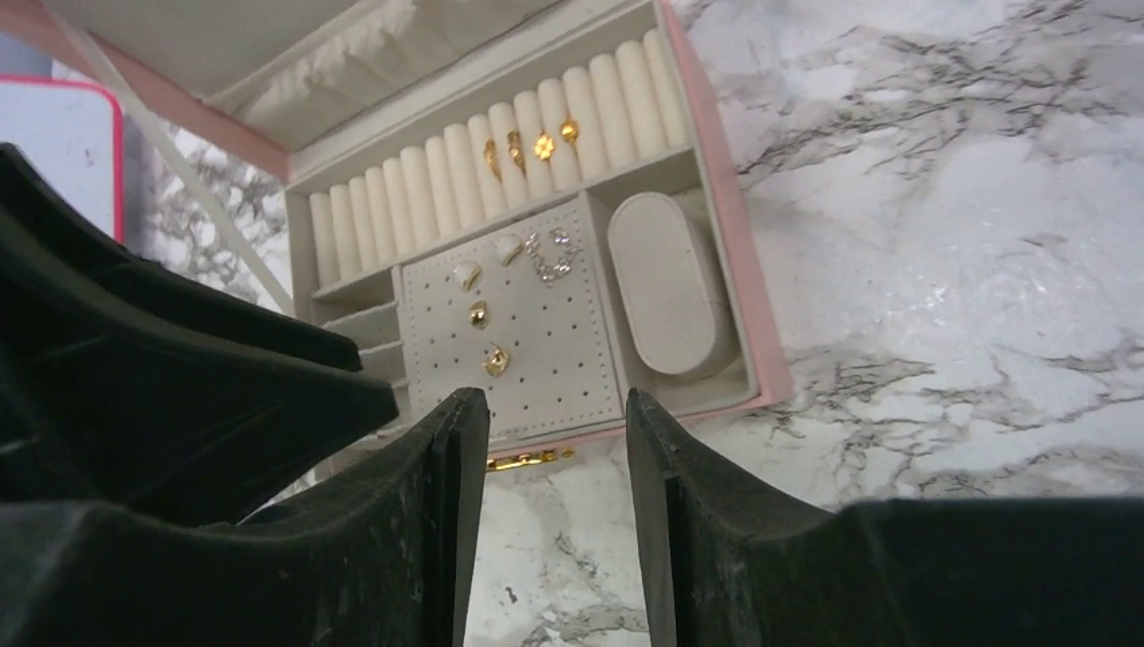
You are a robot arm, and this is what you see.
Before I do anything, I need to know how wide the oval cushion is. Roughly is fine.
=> Approx. 4 cm.
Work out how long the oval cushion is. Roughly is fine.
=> Approx. 7 cm.
